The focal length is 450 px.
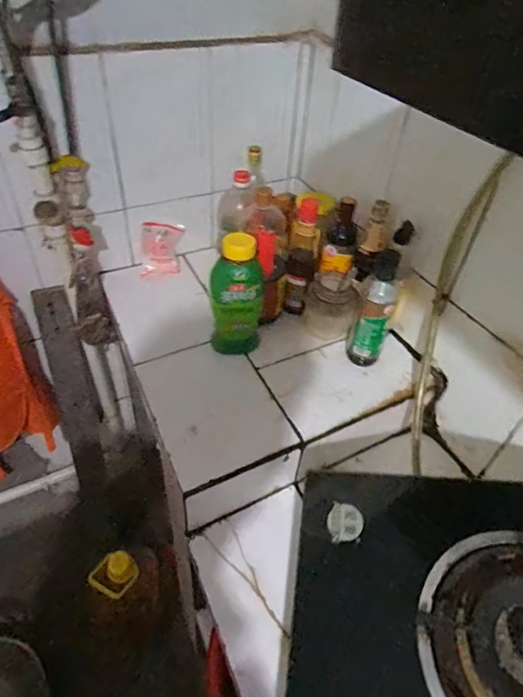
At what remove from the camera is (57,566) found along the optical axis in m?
1.513

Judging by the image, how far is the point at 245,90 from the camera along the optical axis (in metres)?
0.922

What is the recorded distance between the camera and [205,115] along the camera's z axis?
36.07 inches

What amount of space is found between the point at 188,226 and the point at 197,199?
0.069m

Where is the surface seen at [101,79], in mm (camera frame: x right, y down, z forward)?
(-297, -502, 786)

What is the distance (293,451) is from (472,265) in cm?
42.8

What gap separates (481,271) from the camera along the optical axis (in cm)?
73.1

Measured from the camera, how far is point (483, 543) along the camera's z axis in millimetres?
524

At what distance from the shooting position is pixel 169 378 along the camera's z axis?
0.823 m

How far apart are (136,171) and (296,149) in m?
0.388

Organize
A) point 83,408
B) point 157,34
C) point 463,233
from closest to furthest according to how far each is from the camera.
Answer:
point 463,233 < point 157,34 < point 83,408

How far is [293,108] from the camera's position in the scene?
981mm

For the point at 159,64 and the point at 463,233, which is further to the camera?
the point at 159,64

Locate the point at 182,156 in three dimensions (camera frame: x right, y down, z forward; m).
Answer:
(-0.176, -0.429, 0.962)

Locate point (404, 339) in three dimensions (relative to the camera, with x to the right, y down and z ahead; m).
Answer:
(0.292, -0.021, 0.920)

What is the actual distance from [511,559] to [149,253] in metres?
0.898

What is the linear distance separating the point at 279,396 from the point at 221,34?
0.708 meters

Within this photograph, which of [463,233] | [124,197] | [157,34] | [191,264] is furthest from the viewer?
[191,264]

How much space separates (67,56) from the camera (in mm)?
718

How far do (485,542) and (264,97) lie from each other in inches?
36.03

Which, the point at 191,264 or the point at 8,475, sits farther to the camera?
the point at 8,475

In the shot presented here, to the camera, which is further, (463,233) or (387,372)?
(387,372)

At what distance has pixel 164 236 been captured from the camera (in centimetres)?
105.6
